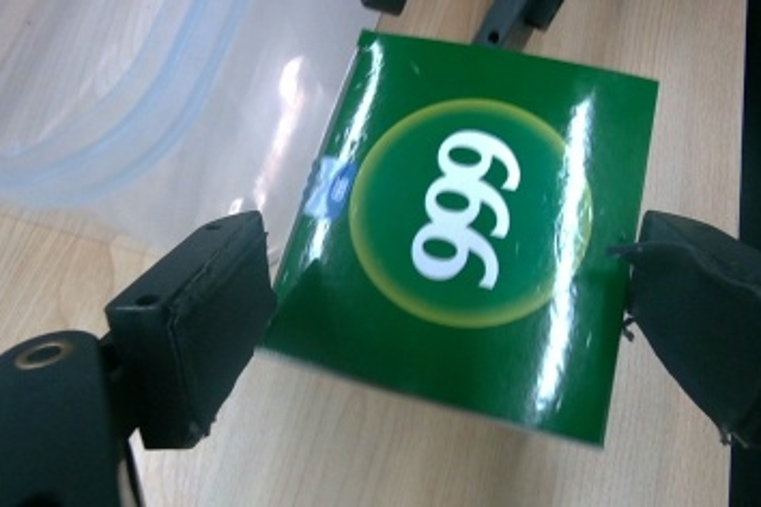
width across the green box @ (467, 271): 6.5 centimetres
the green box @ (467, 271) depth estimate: 9.2 centimetres
